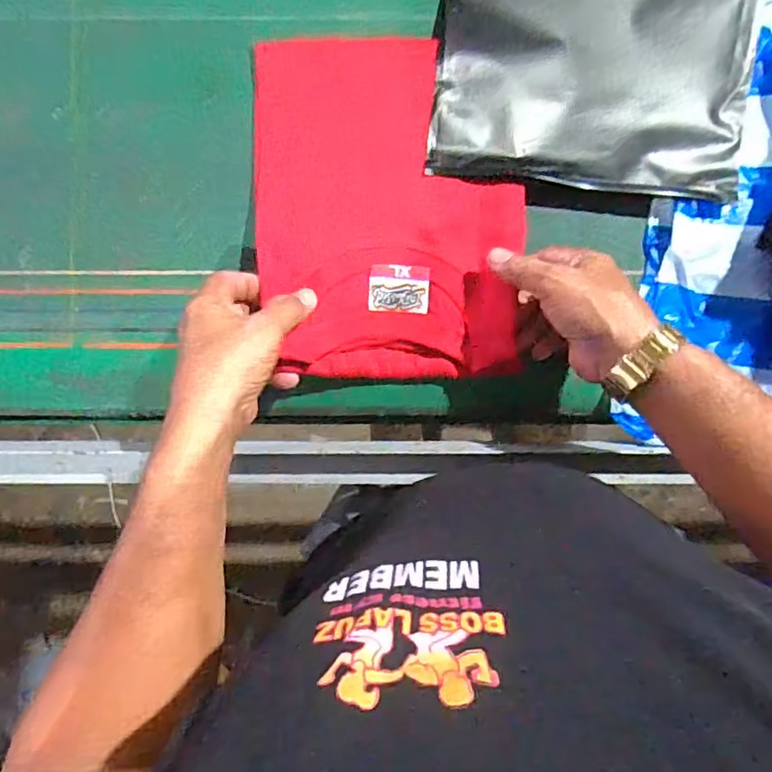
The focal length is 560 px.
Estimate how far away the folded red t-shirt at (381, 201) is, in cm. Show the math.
Edges: (388, 36), (388, 381)
Actual span: about 28.5 cm
Span in pixels = 381 - 36 = 345 px
Distance = focal length * actual span / span in pixels = 560 * 28.5 / 345 = 46.3 cm
